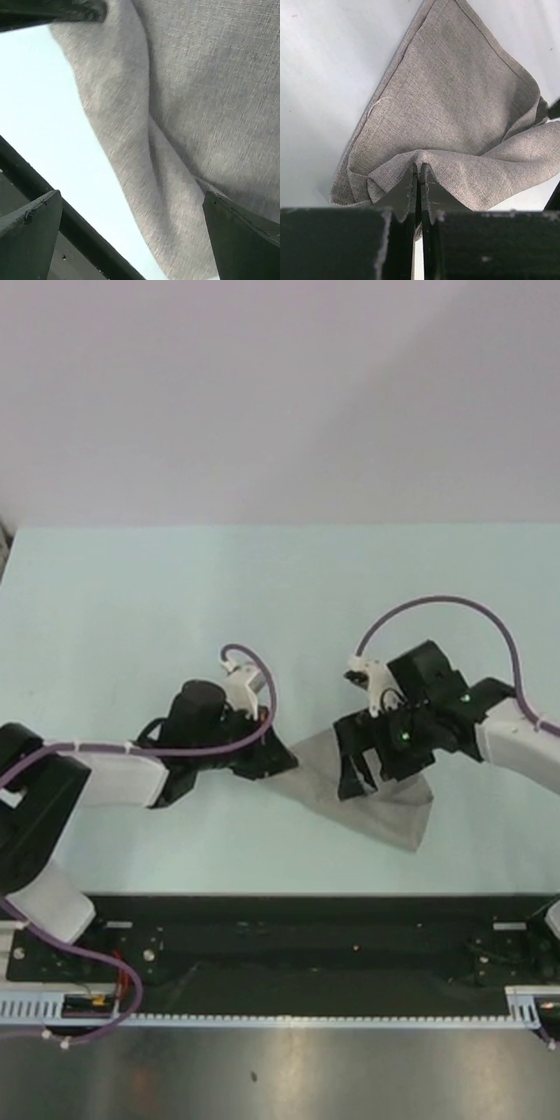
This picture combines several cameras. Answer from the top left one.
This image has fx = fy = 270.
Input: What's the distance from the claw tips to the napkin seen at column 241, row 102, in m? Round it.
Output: 0.10m
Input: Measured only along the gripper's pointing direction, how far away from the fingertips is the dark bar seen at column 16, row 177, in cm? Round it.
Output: 10cm
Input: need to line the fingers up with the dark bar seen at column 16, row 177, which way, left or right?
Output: Left
